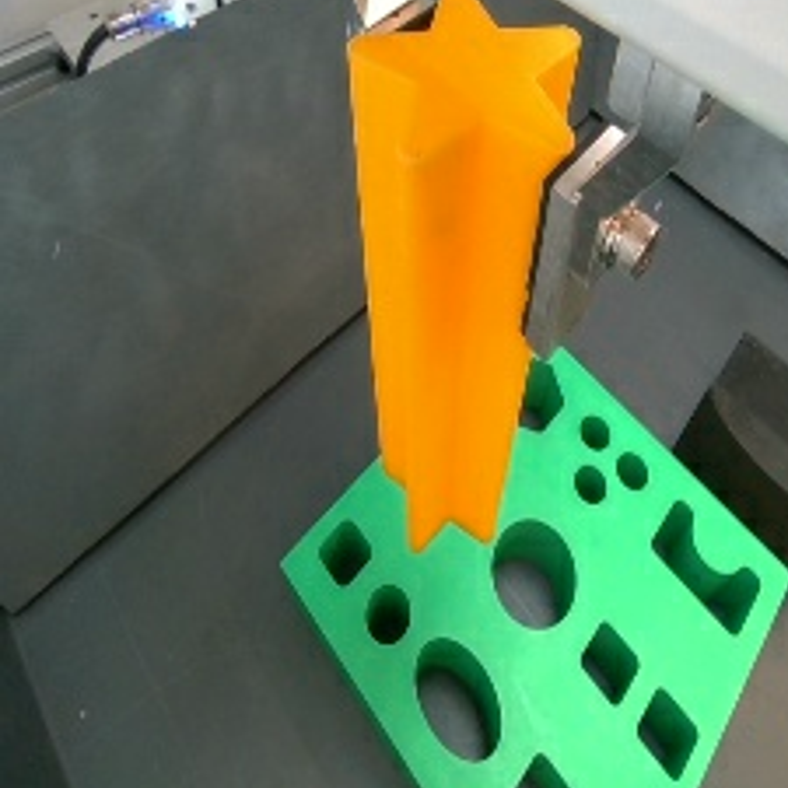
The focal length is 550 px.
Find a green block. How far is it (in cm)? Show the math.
Pixel: (663, 607)
Edge pixels: (404, 757), (689, 473)
Span in pixels = √((689 − 404)² + (757 − 473)²) = 402 px
Physical span ≈ 23.2 cm
Distance = focal length × physical span ÷ span in pixels = 550 × 23.2 ÷ 402 = 31.7 cm
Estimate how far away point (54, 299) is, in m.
0.36
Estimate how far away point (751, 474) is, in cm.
38.3
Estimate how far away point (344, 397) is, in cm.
45.4
